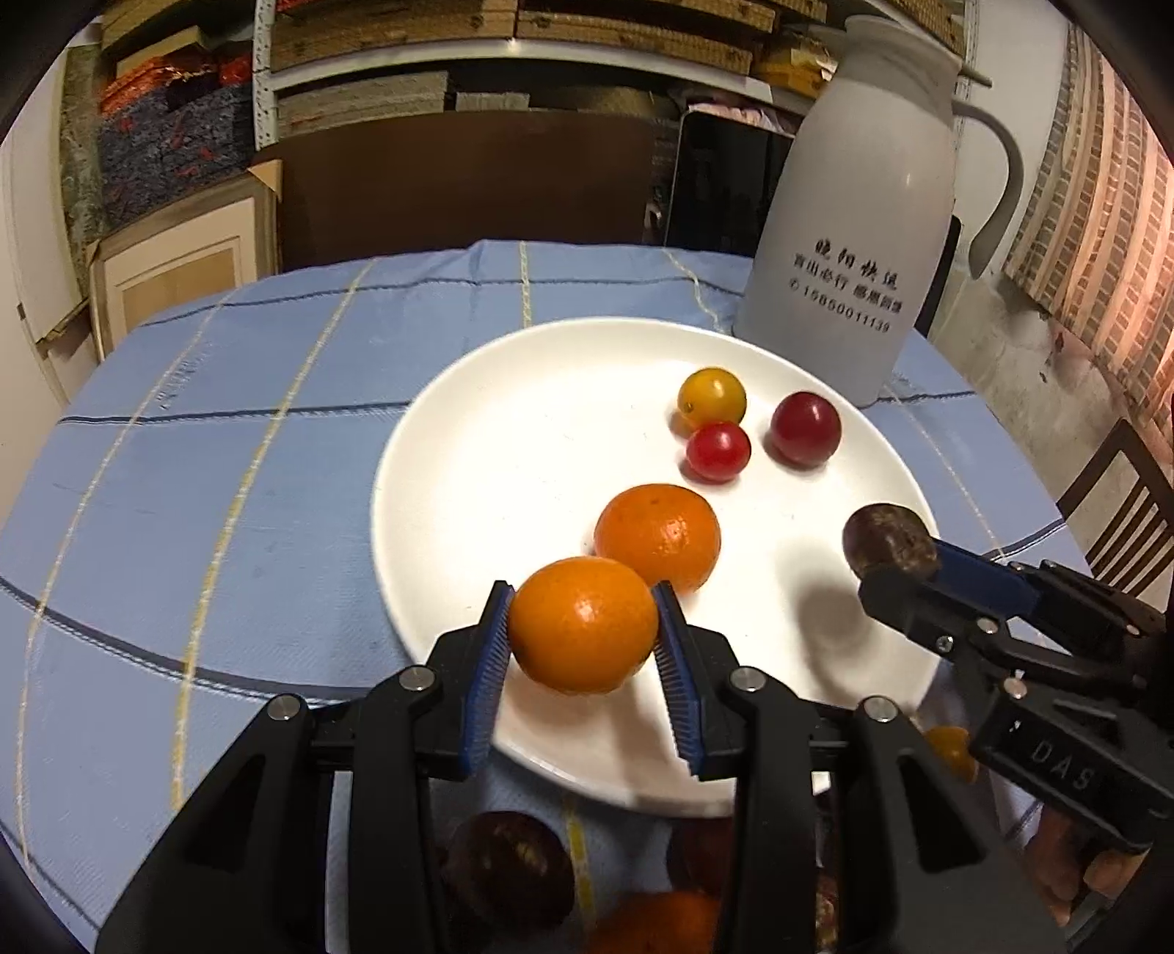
Counting objects from the left edge of the photo, would the white jug be counted before the orange at (585, 624)?
[A] yes [B] no
=> B
Is the white jug farther from the left or right edge of the photo?
[A] left [B] right
=> A
Is it true that the orange at (585, 624) is closer to the camera than the white jug?
[A] no [B] yes
=> B
If the camera's view of one object were obstructed by the other after lining them up, which would be doing the obstructing, the orange at (585, 624) or the white jug?
[A] the white jug [B] the orange
=> B
